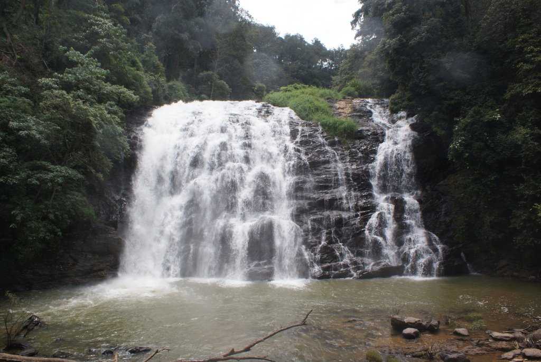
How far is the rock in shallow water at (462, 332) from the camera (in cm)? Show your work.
Edges: (452, 331), (469, 332)
Real size ≈ 32.2 cm
Apparent size = √((469 - 452)² + (332 - 331)²) = 17 px
Focal length ≈ 380 px
Depth = focal length × real size / apparent size = 380 × 32.2 / 17 = 719.8 cm
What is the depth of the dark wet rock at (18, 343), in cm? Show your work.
Edges: (6, 346), (28, 345)
Real size ≈ 41.6 cm
Apparent size = √((28 - 6)² + (346 - 345)²) = 22 px
Depth = focal length × real size / apparent size = 380 × 41.6 / 22 = 718.5 cm
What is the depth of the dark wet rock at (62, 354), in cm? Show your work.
Edges: (53, 353), (72, 356)
Real size ≈ 33.1 cm
Apparent size = √((72 - 53)² + (356 - 353)²) = 19 px
Depth = focal length × real size / apparent size = 380 × 33.1 / 19 = 662.0 cm
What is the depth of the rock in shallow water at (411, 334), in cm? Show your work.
Edges: (401, 333), (419, 333)
Real size ≈ 35.1 cm
Apparent size = 419 - 401 = 18 px
Depth = focal length × real size / apparent size = 380 × 35.1 / 18 = 741.0 cm
